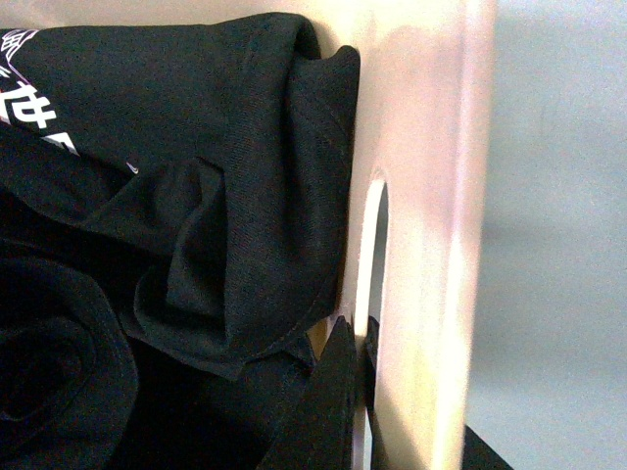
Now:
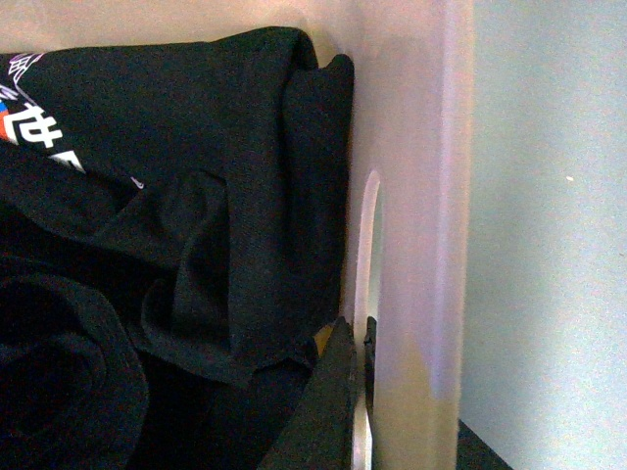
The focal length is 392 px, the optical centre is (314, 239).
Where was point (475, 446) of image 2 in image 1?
on the gripper
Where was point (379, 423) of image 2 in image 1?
on the gripper
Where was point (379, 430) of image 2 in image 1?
on the gripper
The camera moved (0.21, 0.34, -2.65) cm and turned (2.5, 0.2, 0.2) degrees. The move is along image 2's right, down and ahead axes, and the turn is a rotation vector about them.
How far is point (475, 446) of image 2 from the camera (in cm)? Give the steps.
In image 1: it moves with the camera, so can't triangulate
Depth by eye ≈ 6.0 cm
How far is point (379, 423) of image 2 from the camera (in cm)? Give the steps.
In image 1: it moves with the camera, so can't triangulate
Depth by eye ≈ 7.6 cm
